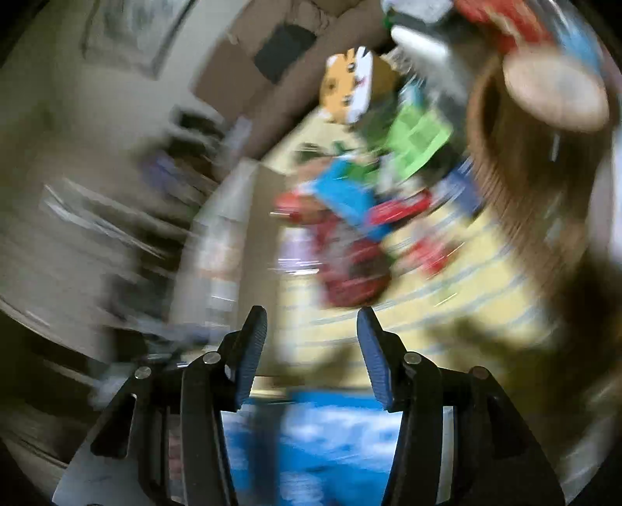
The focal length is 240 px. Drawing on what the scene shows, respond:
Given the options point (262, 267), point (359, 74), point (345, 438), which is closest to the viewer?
point (345, 438)

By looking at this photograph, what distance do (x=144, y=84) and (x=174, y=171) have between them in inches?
35.14

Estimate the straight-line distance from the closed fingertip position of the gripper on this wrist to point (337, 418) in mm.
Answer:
112

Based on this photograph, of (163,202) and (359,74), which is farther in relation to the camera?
(163,202)

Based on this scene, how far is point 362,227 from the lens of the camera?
10.45 inches

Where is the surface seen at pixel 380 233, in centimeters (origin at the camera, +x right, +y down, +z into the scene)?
(7.9, -2.0, 25.8)

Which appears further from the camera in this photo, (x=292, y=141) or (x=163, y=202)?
(x=163, y=202)

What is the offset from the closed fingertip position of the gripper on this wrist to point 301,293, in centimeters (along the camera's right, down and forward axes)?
(-1.3, 2.7, 22.8)

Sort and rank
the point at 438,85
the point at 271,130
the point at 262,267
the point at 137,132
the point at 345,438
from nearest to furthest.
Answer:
the point at 345,438, the point at 438,85, the point at 262,267, the point at 271,130, the point at 137,132

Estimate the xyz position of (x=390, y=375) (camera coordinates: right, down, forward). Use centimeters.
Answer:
(2.7, 4.2, 6.9)

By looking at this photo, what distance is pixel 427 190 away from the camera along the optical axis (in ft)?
0.74

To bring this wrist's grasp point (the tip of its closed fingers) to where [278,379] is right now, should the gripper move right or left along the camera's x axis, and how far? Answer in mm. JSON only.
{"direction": "left", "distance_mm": 48}

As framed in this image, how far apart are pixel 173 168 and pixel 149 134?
50.8 cm

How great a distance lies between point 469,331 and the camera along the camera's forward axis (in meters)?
0.16

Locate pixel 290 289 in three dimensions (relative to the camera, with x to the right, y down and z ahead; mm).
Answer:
(-30, 61, 382)

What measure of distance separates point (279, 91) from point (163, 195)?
1602mm

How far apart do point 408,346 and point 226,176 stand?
1417 millimetres

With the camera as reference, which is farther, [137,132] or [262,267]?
[137,132]

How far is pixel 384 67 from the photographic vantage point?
0.27 metres

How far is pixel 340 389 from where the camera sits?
23.9 centimetres

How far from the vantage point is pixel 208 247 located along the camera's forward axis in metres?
0.65

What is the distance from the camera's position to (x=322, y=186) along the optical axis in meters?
0.31

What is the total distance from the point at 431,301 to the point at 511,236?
0.11m

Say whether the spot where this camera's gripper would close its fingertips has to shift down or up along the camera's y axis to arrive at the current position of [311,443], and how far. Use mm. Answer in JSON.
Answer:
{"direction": "down", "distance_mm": 142}

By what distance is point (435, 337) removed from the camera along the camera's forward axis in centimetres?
18.1

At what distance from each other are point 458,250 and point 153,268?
2009 millimetres

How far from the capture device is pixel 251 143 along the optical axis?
1117mm
